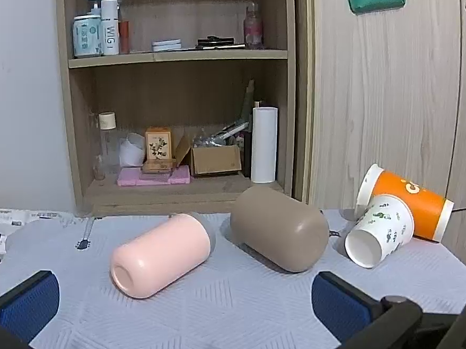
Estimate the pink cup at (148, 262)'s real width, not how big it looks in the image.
59 mm

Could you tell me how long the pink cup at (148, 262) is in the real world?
124 mm

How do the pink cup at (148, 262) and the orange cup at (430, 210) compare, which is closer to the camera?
The pink cup

